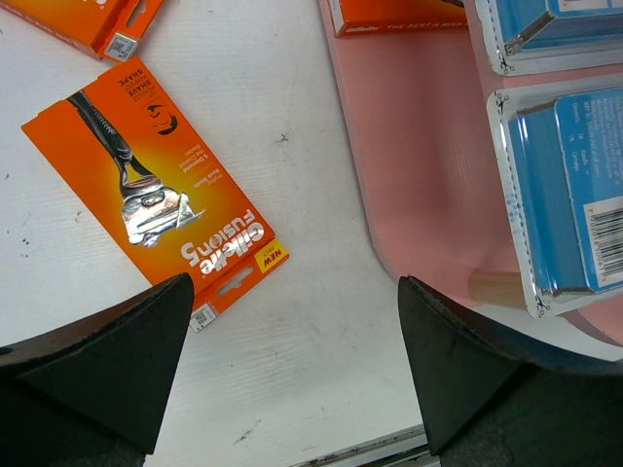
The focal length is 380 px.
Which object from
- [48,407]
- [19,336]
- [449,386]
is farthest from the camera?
[19,336]

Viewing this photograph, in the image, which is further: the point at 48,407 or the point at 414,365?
the point at 414,365

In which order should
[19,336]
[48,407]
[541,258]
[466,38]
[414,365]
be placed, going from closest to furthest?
1. [48,407]
2. [414,365]
3. [541,258]
4. [19,336]
5. [466,38]

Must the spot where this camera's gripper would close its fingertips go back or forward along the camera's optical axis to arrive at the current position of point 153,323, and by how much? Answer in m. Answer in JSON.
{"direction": "back", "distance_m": 0.038}

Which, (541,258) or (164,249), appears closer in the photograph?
(541,258)

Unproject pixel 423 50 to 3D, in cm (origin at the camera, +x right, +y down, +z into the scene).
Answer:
(10.5, -17.3, 35.0)

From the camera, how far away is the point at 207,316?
0.303 m

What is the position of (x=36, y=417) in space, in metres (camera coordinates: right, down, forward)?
(-0.047, 0.031, 0.065)

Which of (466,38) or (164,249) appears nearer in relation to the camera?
(164,249)

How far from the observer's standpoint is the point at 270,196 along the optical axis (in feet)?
1.107

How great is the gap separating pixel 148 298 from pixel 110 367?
2.8cm

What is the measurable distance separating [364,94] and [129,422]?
12.08 inches

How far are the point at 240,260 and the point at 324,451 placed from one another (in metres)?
0.193

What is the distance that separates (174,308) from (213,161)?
0.197 metres

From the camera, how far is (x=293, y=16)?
0.346 meters

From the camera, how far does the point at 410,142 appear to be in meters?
0.343

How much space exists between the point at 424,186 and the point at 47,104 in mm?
318

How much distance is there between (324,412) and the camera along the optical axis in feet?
1.132

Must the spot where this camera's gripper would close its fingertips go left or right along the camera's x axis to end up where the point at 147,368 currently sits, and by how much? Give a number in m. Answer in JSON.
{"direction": "left", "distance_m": 0.041}

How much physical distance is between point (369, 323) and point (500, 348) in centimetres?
28.5

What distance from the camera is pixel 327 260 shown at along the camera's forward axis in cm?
34.9

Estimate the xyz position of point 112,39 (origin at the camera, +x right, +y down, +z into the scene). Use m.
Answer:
(-0.153, -0.154, 0.293)

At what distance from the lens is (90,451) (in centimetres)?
8.1

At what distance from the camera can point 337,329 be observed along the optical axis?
0.349 m

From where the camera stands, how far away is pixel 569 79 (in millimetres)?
177

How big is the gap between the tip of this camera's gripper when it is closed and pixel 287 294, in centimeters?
19.3

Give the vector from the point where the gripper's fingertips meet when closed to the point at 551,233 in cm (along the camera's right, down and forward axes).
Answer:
(10.9, -1.9, 1.3)
